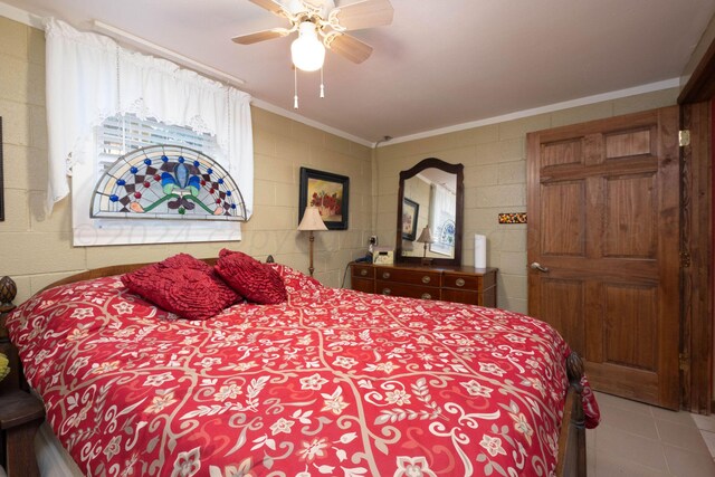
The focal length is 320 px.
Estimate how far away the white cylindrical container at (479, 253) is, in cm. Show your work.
Edges: (480, 234), (480, 269)
True span ~ 34.1 cm
Span in pixels = 269 - 234 = 35 px
Distance from the camera = focal length * true span / span in pixels = 320 * 34.1 / 35 = 311.8 cm
